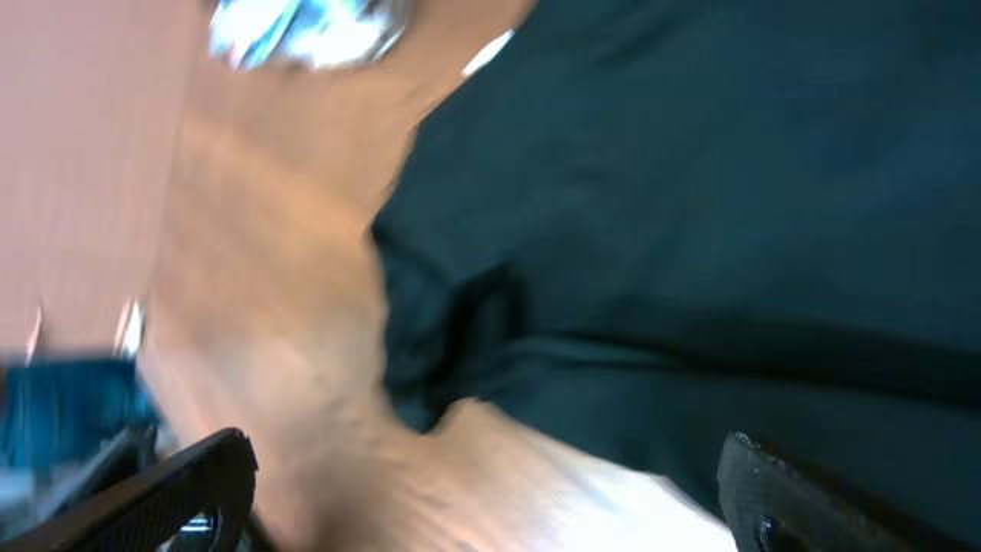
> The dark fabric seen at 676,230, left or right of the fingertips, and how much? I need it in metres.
0.102 m right.
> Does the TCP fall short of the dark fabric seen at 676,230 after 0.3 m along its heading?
No.
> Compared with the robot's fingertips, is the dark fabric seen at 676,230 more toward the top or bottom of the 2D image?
Top.
